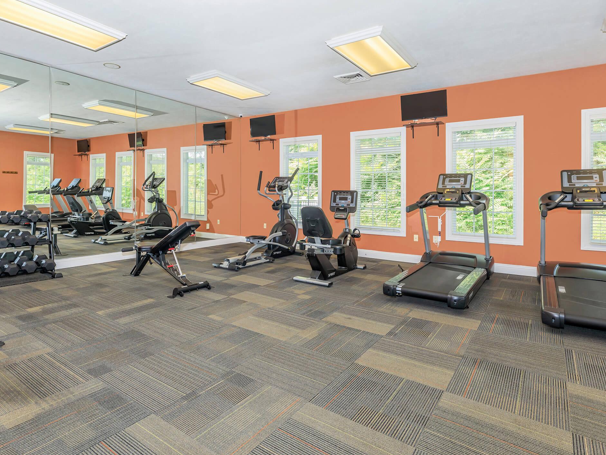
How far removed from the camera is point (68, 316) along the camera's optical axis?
3.27 metres

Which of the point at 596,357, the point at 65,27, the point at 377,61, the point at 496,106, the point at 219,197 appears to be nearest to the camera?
the point at 596,357

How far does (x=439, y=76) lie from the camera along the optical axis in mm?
5232

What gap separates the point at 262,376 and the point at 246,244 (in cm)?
567

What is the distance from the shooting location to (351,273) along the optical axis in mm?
5353

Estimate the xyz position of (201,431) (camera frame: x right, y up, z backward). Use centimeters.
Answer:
(-51, -101, -178)

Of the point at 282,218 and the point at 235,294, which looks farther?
the point at 282,218

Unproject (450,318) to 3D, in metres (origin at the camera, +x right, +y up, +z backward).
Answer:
(1.41, -0.86, -3.55)

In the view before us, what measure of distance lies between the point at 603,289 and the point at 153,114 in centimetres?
672

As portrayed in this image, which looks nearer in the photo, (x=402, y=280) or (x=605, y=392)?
(x=605, y=392)

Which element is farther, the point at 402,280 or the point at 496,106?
the point at 496,106

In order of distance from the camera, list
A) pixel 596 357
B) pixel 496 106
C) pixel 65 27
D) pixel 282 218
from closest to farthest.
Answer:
pixel 596 357 < pixel 65 27 < pixel 496 106 < pixel 282 218

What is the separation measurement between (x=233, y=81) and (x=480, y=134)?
3805mm

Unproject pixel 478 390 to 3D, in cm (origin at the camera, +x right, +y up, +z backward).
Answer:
(106, -99, -227)

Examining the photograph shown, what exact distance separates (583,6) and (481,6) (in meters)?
0.92

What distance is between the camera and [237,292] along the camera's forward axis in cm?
425

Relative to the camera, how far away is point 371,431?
1.85 m

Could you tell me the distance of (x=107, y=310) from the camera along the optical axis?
11.4ft

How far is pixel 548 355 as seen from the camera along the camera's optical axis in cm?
278

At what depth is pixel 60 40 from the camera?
377 cm

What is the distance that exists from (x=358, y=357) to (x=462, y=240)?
3865mm

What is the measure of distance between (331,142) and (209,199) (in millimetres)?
2834

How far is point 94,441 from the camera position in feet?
5.50
